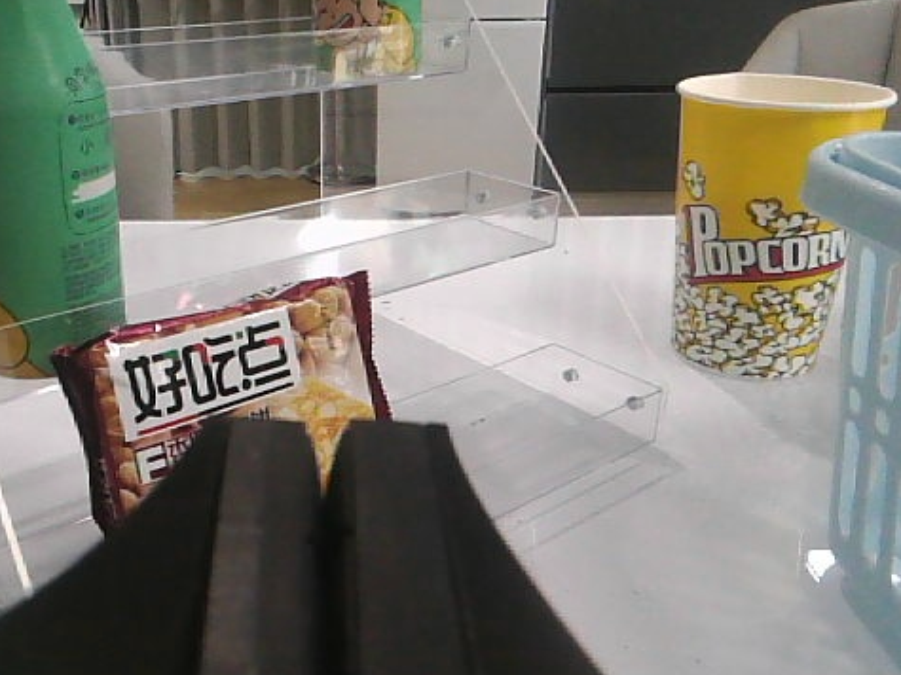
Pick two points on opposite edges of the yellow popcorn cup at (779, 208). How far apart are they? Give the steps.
Real span: about 19.4 cm
Opposite edges: (768, 378), (788, 77)
Apparent span = sqrt((788 - 768)^2 + (378 - 77)^2) = 302 px
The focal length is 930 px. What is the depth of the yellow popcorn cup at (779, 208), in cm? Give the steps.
Distance = focal length * real span / apparent span = 930 * 19.4 / 302 = 59.7 cm
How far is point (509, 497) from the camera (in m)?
0.473
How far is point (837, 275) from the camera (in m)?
0.570
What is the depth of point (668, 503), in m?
0.468
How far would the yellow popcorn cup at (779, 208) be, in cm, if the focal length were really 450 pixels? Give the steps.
Distance = focal length * real span / apparent span = 450 * 19.4 / 302 = 28.9 cm
